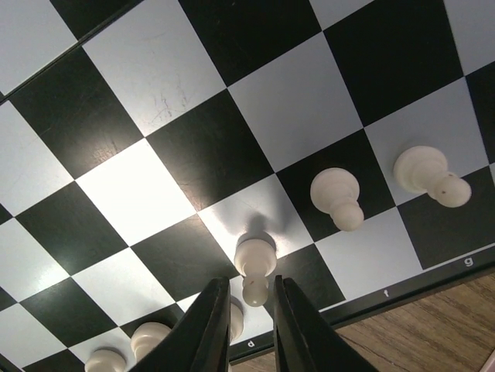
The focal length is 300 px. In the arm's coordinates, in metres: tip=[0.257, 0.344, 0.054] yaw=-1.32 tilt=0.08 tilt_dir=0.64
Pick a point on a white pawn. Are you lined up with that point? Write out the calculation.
White pawn: pixel (421, 172)
Going straight down, the gripper lands at: (251, 291)
Offset right in the picture ≈ 0.052 m
Offset up in the picture ≈ 0.036 m
Picture right, in the arm's axes = (cos(yaw), sin(yaw)) = (cos(-1.32), sin(-1.32)) = (0.248, -0.969)
Picture up, in the arm's axes = (-sin(yaw), cos(yaw)) = (0.969, 0.248)
Move = offset right × picture right + offset up × picture up = 0.052 × (0.248, -0.969) + 0.036 × (0.969, 0.248) = (0.048, -0.041) m
Goal = tip + move = (0.257, 0.344) + (0.048, -0.041) = (0.305, 0.303) m
Distance to move = √(0.048² + (-0.041)²) = 0.063 m
Lined up (within 0.02 m)? 0.063 ≥ 0.02, so no
